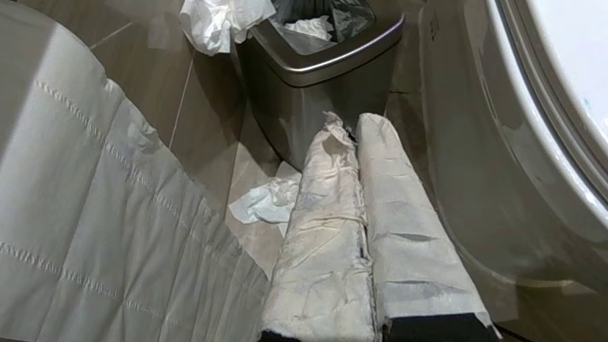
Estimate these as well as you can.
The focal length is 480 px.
From where this photo was taken, how far away is the spot at pixel [246, 111]? Report lengths in centimetres.
From where the picture was taken, the spot at pixel [246, 111] is about 84.7 cm away.
Could you estimate how far the spot at pixel [508, 315] is from the camera? Report lengths in centimetres.
From the viewpoint of this photo, the spot at pixel [508, 315] is 68.9 cm away.
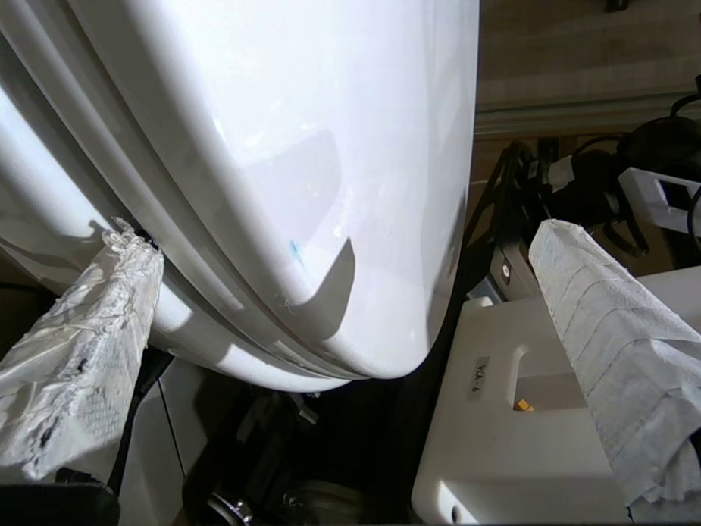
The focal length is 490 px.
From where this photo was taken, how far away is the spot at pixel [597, 484]? Report lengths in centimetres.
From where the picture was taken, the spot at pixel [597, 484] is about 28.0 cm away.
Could you estimate how far the lid @ [302, 139] is from the camera? Report lengths in centimetres.
From the viewpoint of this photo, the lid @ [302, 139] is 13.9 cm away.
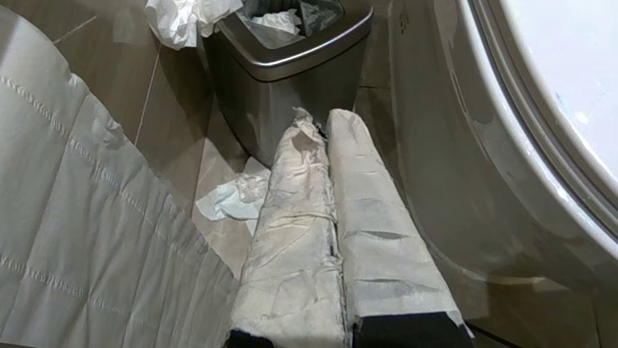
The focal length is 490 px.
From where this photo was taken, how far away is the spot at pixel [39, 178]? Report lengths in centimetres.
From where the picture was taken, the spot at pixel [39, 178] is about 16.7 cm away.
Could you estimate how far the spot at pixel [400, 127] is from the camera? Report lengths in centimetres.
From the viewpoint of this photo, the spot at pixel [400, 127] is 79.5 cm away.
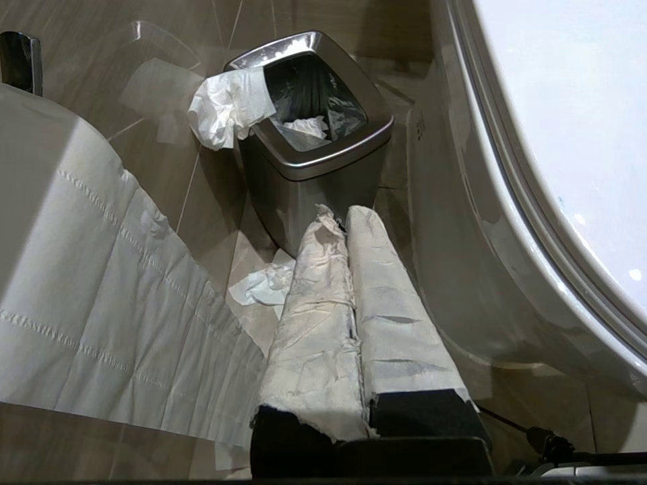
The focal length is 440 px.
From where this photo was taken, how far away is the paper roll @ [5, 236]? Report lengths in centimetres.
From where the picture was taken, the paper roll @ [5, 236] is about 13.5 cm away.
Could you estimate how far the spot at pixel [176, 131] is from the camera? Report lengths in centimetres.
From the viewpoint of this photo, the spot at pixel [176, 131] is 48.1 cm away.
